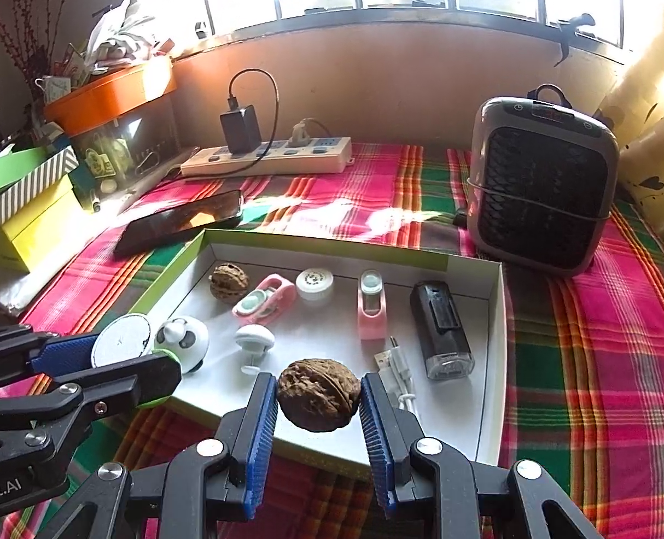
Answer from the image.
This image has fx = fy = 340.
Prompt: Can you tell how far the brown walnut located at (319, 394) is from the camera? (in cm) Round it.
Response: The depth is 10 cm.

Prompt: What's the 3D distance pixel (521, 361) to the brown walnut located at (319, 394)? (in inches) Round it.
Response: About 6 in, straight-line.

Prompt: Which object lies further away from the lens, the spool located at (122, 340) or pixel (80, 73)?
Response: Pixel (80, 73) is farther.

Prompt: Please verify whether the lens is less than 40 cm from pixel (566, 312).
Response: Yes.

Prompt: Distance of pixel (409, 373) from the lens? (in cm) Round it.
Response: Roughly 18 cm from the viewpoint.

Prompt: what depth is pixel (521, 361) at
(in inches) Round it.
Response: The depth is 7 in.

